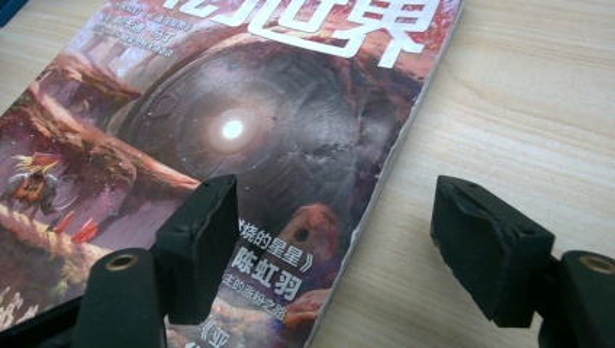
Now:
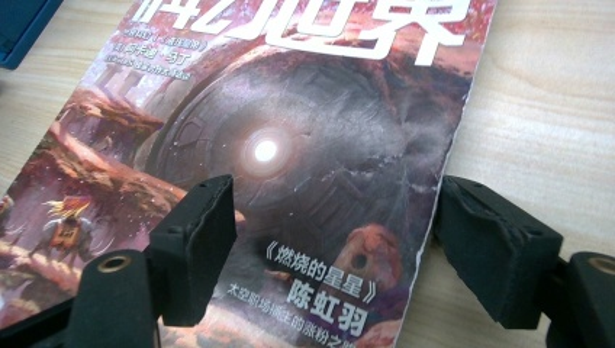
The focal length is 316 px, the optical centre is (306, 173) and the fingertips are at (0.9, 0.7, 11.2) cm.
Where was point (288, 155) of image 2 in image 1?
[252, 135]
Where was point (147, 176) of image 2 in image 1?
[118, 141]
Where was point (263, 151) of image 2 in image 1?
[230, 129]
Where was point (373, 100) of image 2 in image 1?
[336, 94]
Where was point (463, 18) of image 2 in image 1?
[425, 29]
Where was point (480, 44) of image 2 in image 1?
[436, 54]
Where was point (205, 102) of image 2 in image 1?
[183, 78]
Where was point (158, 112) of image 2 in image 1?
[138, 83]
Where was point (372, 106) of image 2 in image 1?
[334, 99]
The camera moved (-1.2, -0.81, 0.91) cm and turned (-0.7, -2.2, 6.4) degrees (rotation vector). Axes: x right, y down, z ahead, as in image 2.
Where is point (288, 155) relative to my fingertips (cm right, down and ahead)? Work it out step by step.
In image 1: (252, 135)
Lens distortion: small
With the camera's turn undone = (252, 135) rotated by (0.7, 2.2, -6.4) degrees = (260, 137)
Parallax in x = 260 − 288 = -28 px
Pixels from centre = 260 − 306 = -46 px
Depth = (focal length × move right − pixels from centre × move ahead) / parallax = (316 × (-1.2) − (-46) × 0.91) / (-28) = (-379.2 − (-41.86)) / (-28) = -337.34 / (-28) = 12.0 cm
Right of the camera = (x − centre x) × depth / focal length = (288 − 306) × 12.0 / 316 = -0.7 cm
Down from the camera = (y − centre y) × depth / focal length = (155 − 173) × 12.0 / 316 = -0.7 cm
Offset = (right, down, depth) − fingertips = (-0.7, -0.7, 12.0) − (0.9, 0.7, 11.2) = (-1.6, -1.4, 0.8) cm
Between the fingers? maybe
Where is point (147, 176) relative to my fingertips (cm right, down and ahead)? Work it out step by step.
In image 1: (118, 141)
Lens distortion: small
With the camera's turn undone = (118, 141) rotated by (0.7, 2.2, -6.4) degrees = (131, 158)
Parallax in y = 158 − 176 = -18 px
Pixels from centre = 158 − 173 = -15 px
Depth = (focal length × move down − pixels from centre × move ahead) / parallax = (316 × (-0.81) − (-15) × 0.91) / (-18) = (-255.96 − (-13.65)) / (-18) = -242.31 / (-18) = 13.5 cm
Right of the camera = (x − centre x) × depth / focal length = (147 − 306) × 13.5 / 316 = -6.8 cm
Down from the camera = (y − centre y) × depth / focal length = (176 − 173) × 13.5 / 316 = 0.1 cm
Offset = (right, down, depth) − fingertips = (-6.8, 0.1, 13.5) − (0.9, 0.7, 11.2) = (-7.7, -0.6, 2.3) cm
Between the fingers? no
